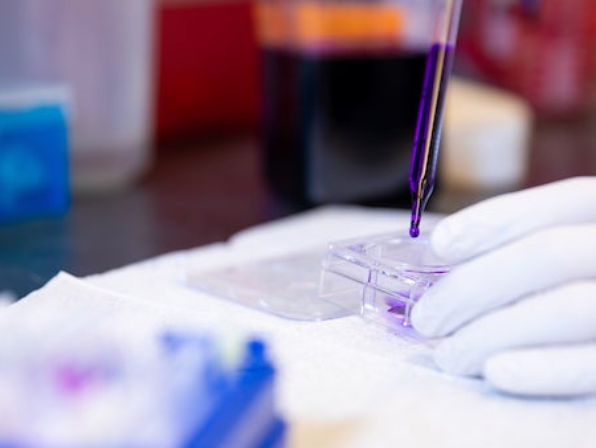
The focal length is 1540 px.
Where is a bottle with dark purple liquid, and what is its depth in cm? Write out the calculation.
Pixel: (342, 123)
Edge pixels: (265, 172), (436, 52)
Size in the image = sqrt((436 - 265)**2 + (172 - 52)**2) = 209 px
Real size ~ 13.0 cm
Distance from the camera = focal length * real size / size in the image = 1540 * 13.0 / 209 = 95.8 cm
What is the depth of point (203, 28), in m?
1.181
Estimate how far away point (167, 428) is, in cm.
52.0
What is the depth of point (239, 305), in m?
0.756
